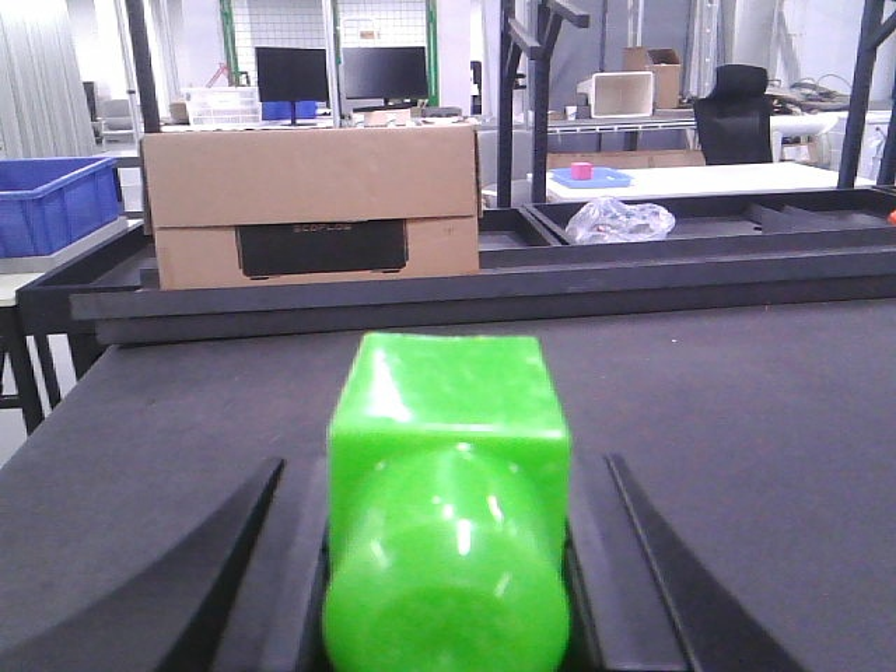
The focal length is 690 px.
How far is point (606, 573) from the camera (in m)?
0.084
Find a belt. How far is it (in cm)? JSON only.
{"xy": [728, 422], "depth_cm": 74.4}
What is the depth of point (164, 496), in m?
0.643
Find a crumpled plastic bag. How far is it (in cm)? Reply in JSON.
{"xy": [619, 219], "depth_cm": 174.1}
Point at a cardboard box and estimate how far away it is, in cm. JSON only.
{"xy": [315, 203], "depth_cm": 97.0}
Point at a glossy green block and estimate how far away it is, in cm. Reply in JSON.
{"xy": [448, 422], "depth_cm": 9.2}
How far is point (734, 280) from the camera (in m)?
1.047
